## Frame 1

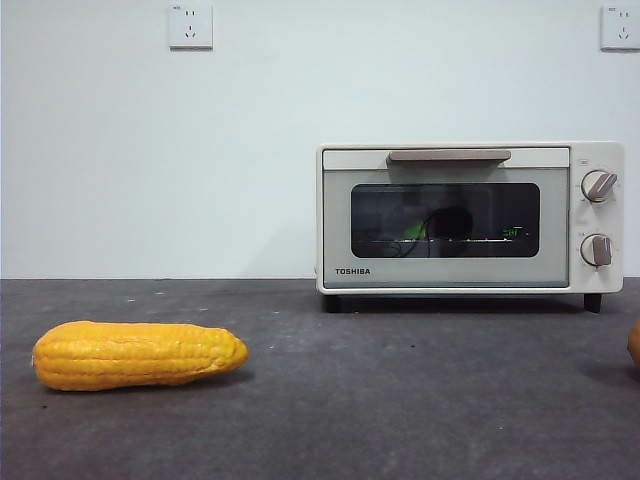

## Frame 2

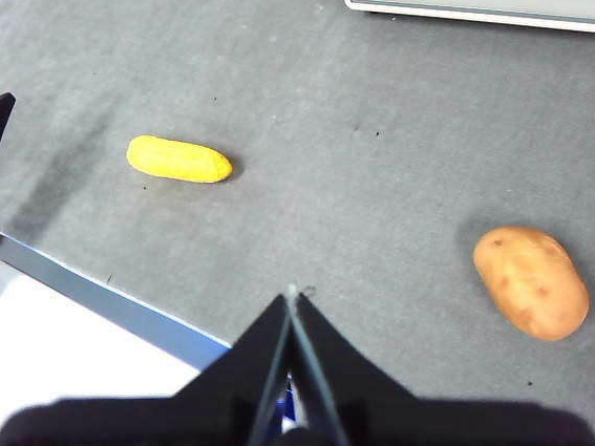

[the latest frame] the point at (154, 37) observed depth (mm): 662
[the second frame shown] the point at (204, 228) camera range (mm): 512
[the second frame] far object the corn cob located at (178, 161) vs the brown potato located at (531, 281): corn cob
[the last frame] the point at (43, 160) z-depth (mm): 632
